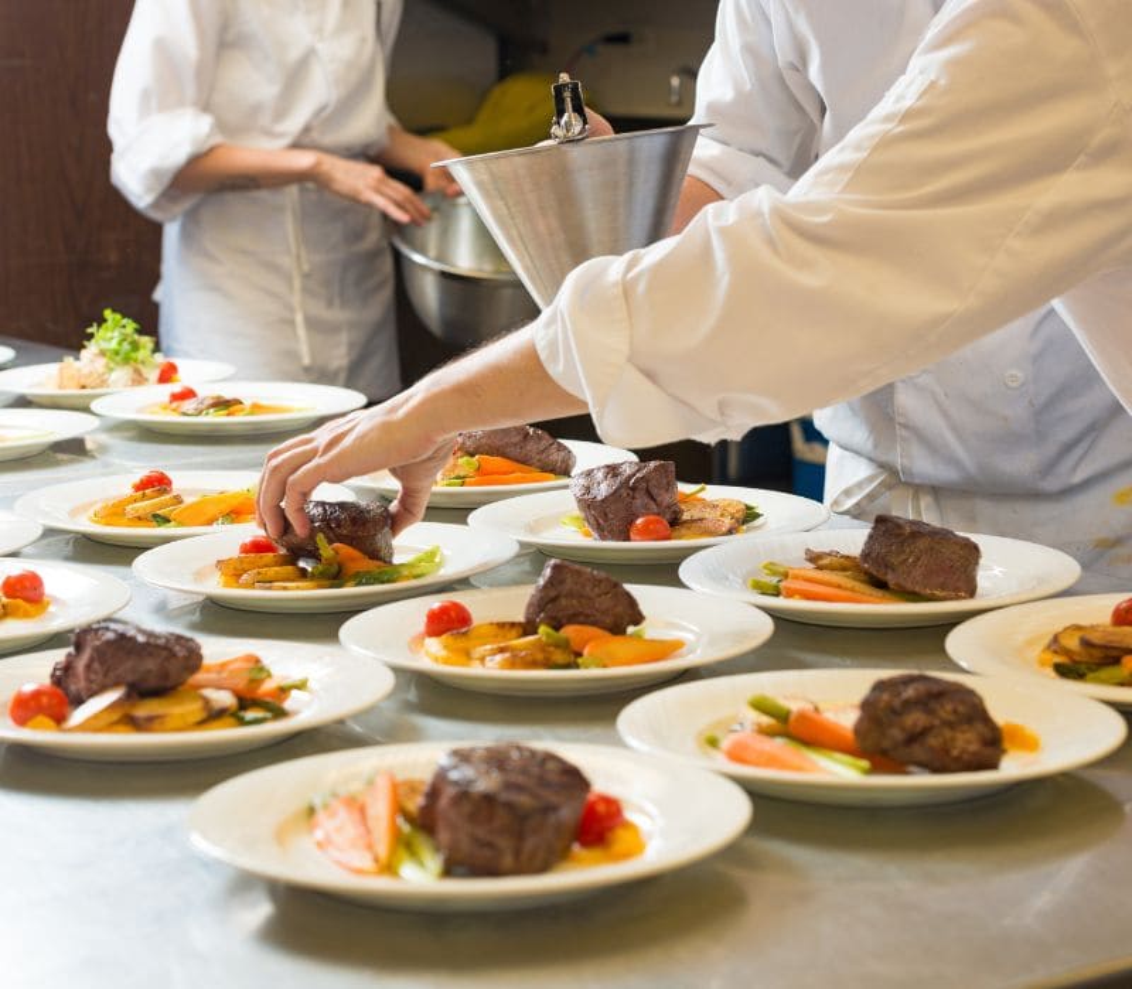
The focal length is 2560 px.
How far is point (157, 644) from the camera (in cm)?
142.9
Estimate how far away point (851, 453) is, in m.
2.26
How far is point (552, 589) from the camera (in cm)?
156.4
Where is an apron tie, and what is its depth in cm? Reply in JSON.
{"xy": [297, 272], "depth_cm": 355.3}
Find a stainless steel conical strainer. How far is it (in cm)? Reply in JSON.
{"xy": [575, 195], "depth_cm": 181.2}
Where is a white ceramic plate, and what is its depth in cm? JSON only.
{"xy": [292, 856], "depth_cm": 125.4}
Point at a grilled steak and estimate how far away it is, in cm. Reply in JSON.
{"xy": [503, 810], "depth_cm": 121.9}
